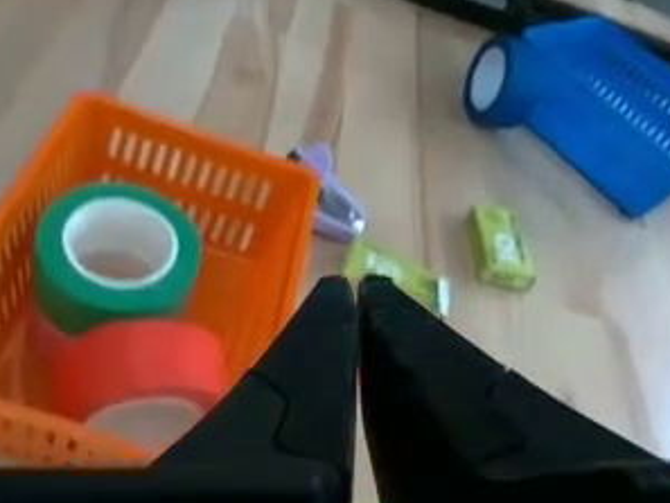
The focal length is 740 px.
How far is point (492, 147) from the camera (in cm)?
49.5
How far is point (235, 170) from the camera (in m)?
0.33
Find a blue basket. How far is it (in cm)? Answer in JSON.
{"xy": [571, 82], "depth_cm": 48.7}
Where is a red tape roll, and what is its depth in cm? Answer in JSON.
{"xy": [136, 373], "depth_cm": 22.6}
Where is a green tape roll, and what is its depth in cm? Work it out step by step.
Pixel: (116, 240)
Endpoints: (36, 269), (198, 237)
Span in pixels = √((198 − 36)² + (269 − 237)²) = 165 px
Real span ≈ 6.1 cm
Distance from the camera = focal length × real span / span in pixels = 740 × 6.1 / 165 = 27.4 cm
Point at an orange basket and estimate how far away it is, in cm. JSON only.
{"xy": [247, 195], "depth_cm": 33.4}
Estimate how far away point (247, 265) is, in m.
0.35
